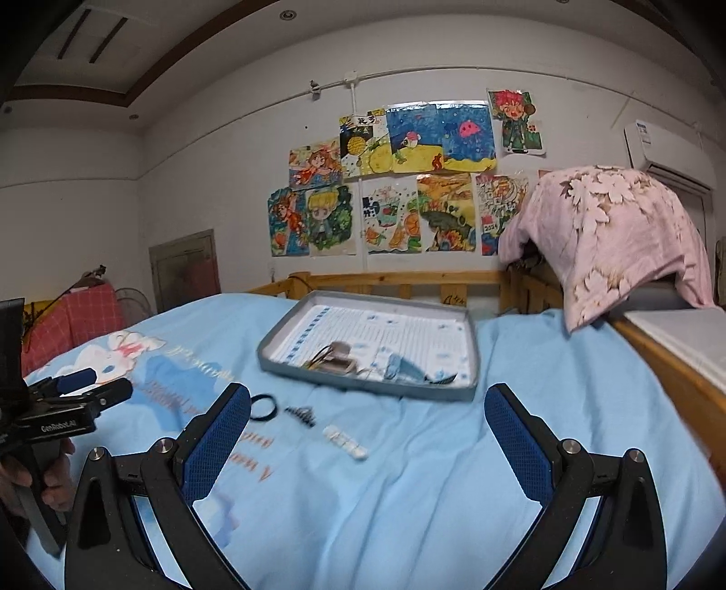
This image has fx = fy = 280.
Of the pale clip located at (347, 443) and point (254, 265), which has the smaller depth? the pale clip located at (347, 443)
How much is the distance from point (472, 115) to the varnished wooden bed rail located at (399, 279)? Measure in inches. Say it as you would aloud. thirty-four inches
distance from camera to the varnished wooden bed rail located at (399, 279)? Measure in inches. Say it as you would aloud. forty-nine inches
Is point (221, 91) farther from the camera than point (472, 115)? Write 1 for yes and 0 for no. 1
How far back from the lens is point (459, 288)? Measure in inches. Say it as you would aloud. forty-six inches
